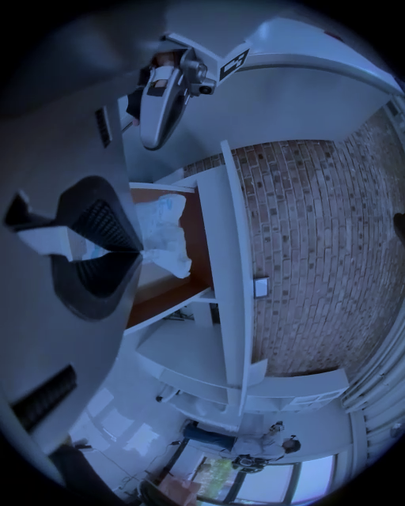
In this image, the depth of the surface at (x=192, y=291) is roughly 13.6 inches.
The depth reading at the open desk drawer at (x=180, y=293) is 13.5 inches.
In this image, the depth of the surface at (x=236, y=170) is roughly 26.3 inches.
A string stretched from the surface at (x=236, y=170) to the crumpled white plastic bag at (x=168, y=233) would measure 31.6 inches.
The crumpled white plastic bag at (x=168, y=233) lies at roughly 4.9 inches from the camera.
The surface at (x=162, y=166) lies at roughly 26.7 inches from the camera.
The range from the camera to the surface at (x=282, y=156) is 21.1 inches.
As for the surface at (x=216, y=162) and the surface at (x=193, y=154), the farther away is the surface at (x=216, y=162).
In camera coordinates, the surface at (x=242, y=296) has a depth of 10.4 inches.
